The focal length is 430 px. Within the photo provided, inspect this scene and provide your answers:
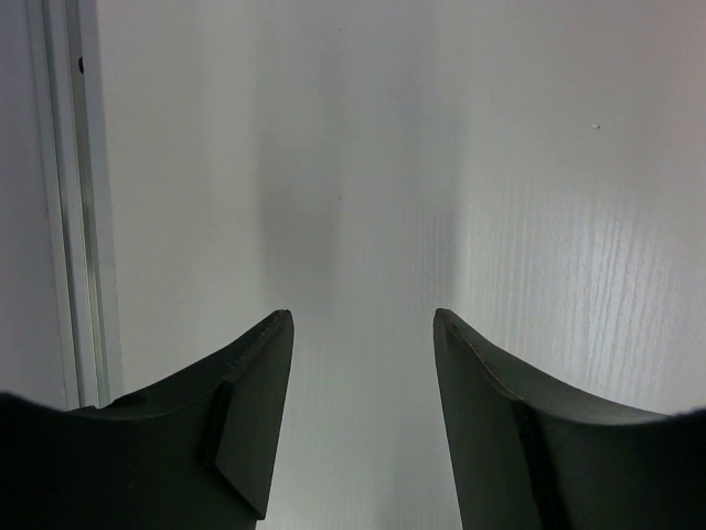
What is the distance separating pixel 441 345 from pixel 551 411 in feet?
0.222

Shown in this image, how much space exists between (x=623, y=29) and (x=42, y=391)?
0.400m

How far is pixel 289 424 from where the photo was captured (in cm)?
26.1

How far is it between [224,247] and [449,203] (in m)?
0.129

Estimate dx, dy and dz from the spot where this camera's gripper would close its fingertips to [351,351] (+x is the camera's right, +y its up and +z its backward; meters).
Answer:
(-0.005, -0.031, -0.101)

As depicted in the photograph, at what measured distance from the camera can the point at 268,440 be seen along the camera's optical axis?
0.373ft

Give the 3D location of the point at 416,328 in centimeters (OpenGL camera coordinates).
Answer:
(3.3, -3.5, -24.4)

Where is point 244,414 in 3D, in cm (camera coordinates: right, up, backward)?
(-2.4, -3.2, -9.1)

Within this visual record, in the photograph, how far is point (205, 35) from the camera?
22.9cm

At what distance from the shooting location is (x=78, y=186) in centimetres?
25.6

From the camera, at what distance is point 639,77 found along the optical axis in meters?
0.211

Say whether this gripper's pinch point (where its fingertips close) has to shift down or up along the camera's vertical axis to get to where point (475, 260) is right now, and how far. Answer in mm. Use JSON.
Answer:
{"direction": "up", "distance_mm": 22}

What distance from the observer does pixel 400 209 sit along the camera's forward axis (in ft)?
0.767

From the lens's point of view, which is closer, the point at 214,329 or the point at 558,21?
the point at 558,21

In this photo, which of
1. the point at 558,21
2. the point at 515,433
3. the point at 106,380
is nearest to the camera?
the point at 515,433

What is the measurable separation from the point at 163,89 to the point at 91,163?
6.4cm

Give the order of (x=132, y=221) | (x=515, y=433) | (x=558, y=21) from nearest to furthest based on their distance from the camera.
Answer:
(x=515, y=433)
(x=558, y=21)
(x=132, y=221)

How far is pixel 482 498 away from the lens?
86 mm

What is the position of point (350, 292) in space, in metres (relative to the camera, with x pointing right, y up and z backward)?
(-0.005, -0.015, -0.244)

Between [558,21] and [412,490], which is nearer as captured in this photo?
[558,21]

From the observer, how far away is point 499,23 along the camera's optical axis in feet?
0.701

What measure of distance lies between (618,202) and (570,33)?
0.088 meters

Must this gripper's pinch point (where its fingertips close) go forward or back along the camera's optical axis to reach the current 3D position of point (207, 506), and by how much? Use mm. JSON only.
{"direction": "back", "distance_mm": 75}

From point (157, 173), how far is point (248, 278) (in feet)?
0.260

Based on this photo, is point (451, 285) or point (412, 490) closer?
point (451, 285)

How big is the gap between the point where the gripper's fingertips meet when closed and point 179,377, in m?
0.072

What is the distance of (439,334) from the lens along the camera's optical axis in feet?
0.439
